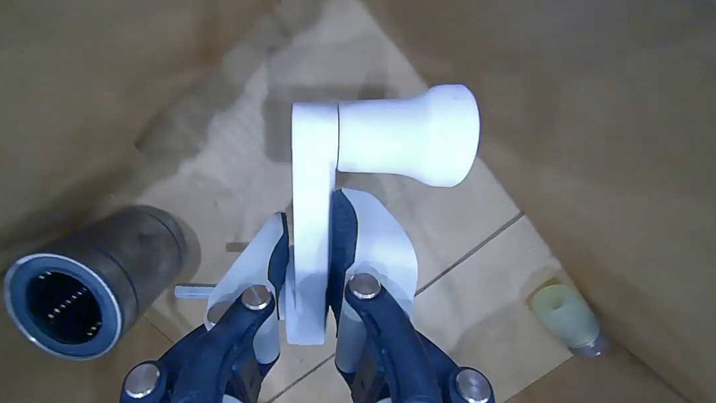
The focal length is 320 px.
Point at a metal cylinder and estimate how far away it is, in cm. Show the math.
Position in the image: (73, 296)
Edges: (76, 233), (124, 333)
Size in pixels = √((124 - 76)² + (333 - 233)²) = 111 px
True size ≈ 4.9 cm
Depth = focal length × true size / size in pixels = 320 × 4.9 / 111 = 14.1 cm
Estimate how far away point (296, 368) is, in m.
0.217
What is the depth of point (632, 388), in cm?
16.9
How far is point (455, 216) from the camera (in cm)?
18.4
